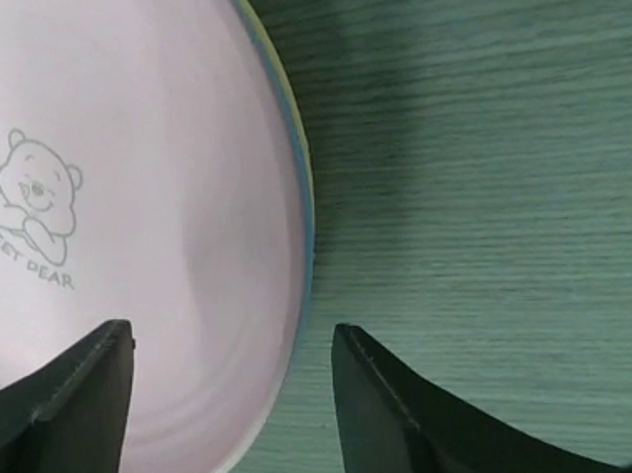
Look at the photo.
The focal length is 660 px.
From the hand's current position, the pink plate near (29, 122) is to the left.
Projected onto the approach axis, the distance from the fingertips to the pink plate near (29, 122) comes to 8.0 cm.
